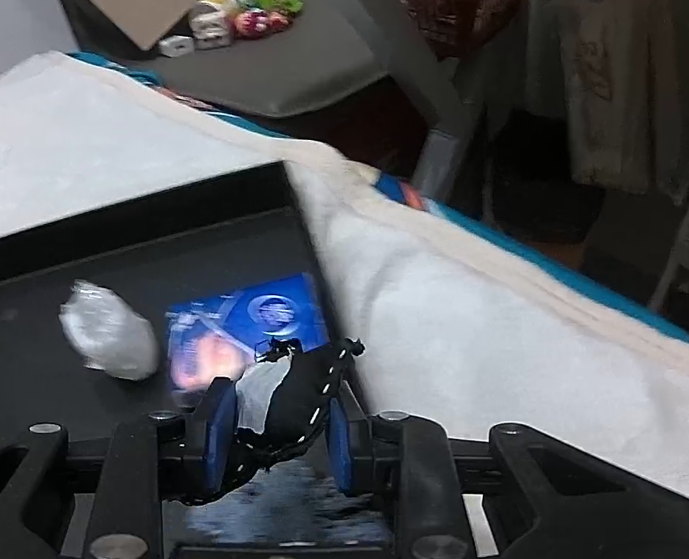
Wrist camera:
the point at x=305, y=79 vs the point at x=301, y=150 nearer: the point at x=301, y=150
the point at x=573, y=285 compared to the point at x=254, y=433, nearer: the point at x=254, y=433
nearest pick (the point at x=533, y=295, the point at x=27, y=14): the point at x=533, y=295
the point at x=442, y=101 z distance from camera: 59 centimeters
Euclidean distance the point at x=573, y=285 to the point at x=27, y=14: 168 centimeters
